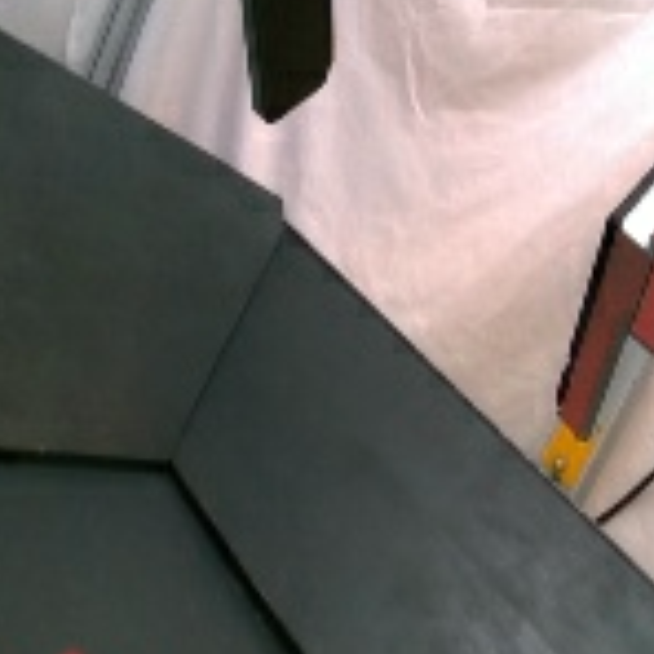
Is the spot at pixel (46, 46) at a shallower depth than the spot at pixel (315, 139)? no
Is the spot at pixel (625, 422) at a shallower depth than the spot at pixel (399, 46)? yes
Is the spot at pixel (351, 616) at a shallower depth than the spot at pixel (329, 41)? no
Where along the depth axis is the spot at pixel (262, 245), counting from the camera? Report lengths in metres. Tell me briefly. It's roughly 0.649 m from the lens.
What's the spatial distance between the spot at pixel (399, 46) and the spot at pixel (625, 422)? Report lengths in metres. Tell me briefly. Around 0.407 m.
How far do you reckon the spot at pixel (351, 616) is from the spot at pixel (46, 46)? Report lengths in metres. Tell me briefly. It's about 0.807 m.
